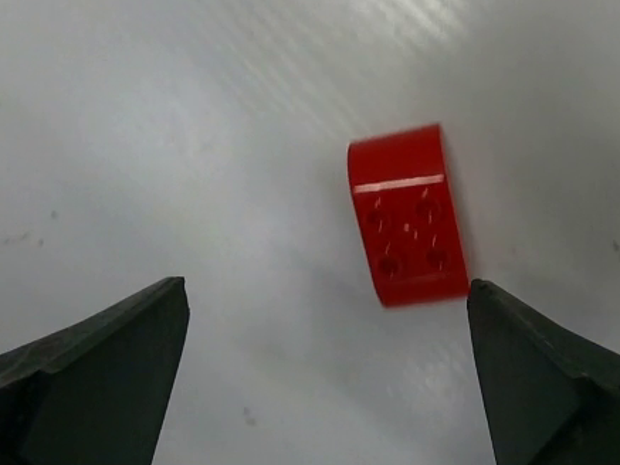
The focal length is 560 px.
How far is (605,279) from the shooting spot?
0.184m

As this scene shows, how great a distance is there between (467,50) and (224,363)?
0.155 meters

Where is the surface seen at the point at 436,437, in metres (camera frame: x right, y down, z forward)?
(0.050, 0.082, 0.220)

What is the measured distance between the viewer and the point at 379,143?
186 mm

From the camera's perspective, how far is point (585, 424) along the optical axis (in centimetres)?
7.4

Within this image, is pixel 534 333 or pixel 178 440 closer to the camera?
pixel 534 333

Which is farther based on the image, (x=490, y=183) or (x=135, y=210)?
(x=135, y=210)

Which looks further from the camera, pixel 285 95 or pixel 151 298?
pixel 285 95

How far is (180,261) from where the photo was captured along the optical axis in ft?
0.745

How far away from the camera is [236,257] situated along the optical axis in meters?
0.220

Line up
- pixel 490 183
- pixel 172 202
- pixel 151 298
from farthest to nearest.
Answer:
pixel 172 202
pixel 490 183
pixel 151 298

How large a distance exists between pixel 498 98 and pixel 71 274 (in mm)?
186

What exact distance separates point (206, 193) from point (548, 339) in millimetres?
147

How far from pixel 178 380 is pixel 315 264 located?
0.281 ft

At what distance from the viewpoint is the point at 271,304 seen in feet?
0.728

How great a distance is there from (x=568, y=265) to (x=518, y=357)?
0.097 meters

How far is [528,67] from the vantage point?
172mm

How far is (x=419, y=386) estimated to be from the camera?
215 mm

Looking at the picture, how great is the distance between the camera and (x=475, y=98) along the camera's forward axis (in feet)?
0.586

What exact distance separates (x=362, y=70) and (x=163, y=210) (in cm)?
9.5

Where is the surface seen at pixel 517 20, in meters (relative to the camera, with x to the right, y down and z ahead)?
(0.065, -0.067, 0.169)

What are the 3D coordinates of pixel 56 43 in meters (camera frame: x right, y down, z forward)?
(-0.096, -0.072, 0.214)

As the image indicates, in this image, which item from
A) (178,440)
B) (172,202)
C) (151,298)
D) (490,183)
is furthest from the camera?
(178,440)
